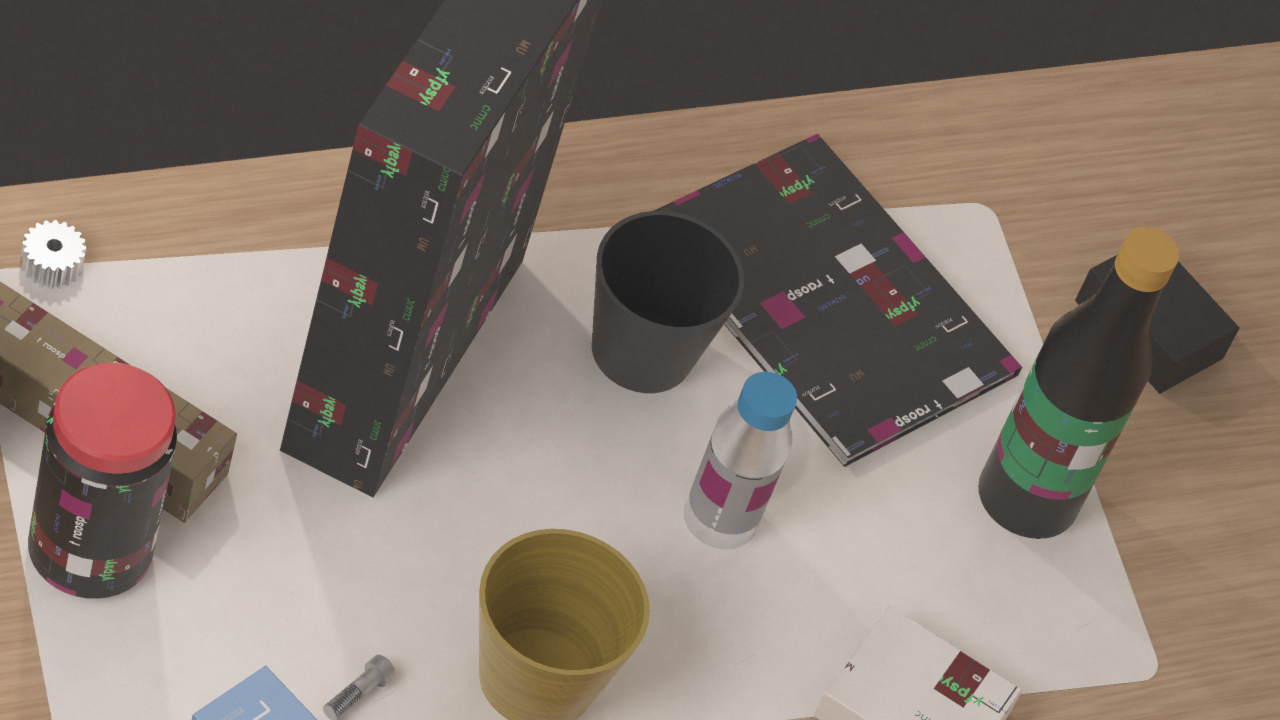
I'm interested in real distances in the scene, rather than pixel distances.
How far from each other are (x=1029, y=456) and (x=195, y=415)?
46.1 centimetres

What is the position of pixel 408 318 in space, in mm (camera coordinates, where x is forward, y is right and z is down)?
(2123, -120, -21)

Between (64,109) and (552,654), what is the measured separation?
1231mm

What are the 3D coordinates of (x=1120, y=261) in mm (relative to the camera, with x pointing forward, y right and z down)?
(2167, 254, -52)

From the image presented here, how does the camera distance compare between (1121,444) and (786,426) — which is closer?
(786,426)

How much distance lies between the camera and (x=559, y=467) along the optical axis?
2287 millimetres

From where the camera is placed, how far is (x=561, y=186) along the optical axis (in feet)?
7.90

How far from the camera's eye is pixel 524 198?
7.407ft

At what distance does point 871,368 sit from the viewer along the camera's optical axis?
7.753ft

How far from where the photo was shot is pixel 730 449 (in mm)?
2212

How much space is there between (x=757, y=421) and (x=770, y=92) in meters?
1.31

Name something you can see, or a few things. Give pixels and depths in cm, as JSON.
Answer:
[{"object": "bottle", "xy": [1078, 396], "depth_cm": 222.2}]

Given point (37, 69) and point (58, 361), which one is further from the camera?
point (37, 69)

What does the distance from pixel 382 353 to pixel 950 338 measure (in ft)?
1.29

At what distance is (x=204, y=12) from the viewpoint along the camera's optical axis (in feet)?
11.15

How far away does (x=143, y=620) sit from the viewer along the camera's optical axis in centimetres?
217.2

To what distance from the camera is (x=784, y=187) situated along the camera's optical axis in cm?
243.1
